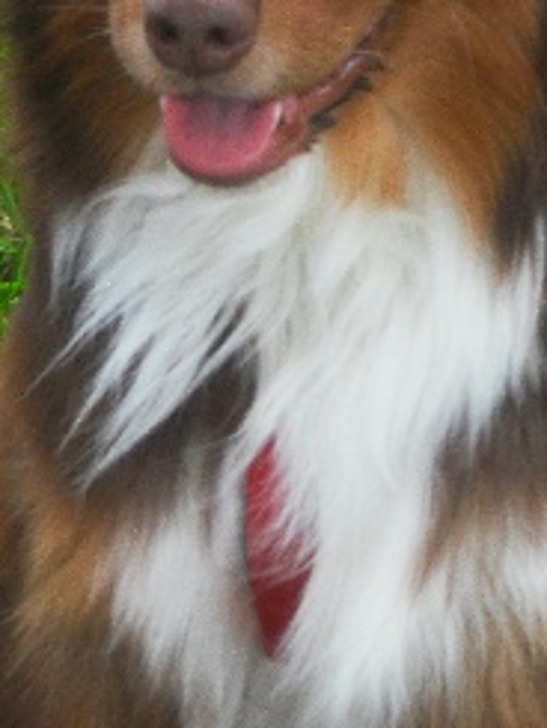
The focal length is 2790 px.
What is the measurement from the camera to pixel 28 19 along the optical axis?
116 inches

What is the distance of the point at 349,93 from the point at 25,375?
1.74 ft

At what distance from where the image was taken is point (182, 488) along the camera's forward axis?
3.00 m

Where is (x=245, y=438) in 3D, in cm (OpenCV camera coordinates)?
(-3, 8, 298)

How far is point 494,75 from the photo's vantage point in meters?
2.84

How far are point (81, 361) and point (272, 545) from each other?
0.93 ft

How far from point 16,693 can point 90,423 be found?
36 cm

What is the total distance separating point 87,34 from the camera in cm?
287

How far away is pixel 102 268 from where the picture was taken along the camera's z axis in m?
2.97

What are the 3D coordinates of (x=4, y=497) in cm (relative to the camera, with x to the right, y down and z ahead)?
(-30, 15, 316)

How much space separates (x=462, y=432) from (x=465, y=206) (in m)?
0.24

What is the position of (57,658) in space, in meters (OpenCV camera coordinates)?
(-0.24, 0.33, 3.11)

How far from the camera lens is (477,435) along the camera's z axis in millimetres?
2943

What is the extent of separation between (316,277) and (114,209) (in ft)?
0.73

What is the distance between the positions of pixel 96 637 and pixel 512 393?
0.54 m

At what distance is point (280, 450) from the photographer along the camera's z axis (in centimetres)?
297

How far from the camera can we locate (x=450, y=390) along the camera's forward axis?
2.93 meters

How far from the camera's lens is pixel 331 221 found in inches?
114
